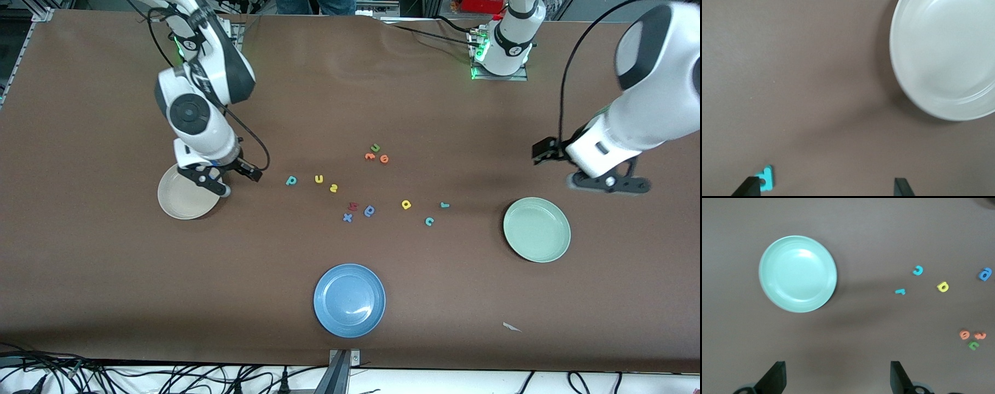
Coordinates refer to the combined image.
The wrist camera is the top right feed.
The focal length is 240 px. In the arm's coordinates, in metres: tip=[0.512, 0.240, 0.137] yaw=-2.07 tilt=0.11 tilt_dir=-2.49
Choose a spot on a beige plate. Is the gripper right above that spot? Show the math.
Beige plate: pixel (964, 32)
Going straight down, the gripper lands at: (824, 128)
Gap right in the picture ~ 0.176 m
Gap up in the picture ~ 0.118 m
Picture right, in the arm's axes = (cos(yaw), sin(yaw)) = (cos(-2.07), sin(-2.07)) = (-0.479, -0.878)
Picture up, in the arm's axes = (-sin(yaw), cos(yaw)) = (0.878, -0.479)
Move = gap right * picture right + gap up * picture up = 0.176 * (-0.479, -0.878) + 0.118 * (0.878, -0.479) = (0.019, -0.211) m
Target = tip + move = (0.512, 0.240) + (0.019, -0.211) = (0.531, 0.029) m
Length of the move = sqrt(0.019**2 + (-0.211)**2) = 0.212 m
Lined up (within 0.02 m)? 0.212 >= 0.02, so no
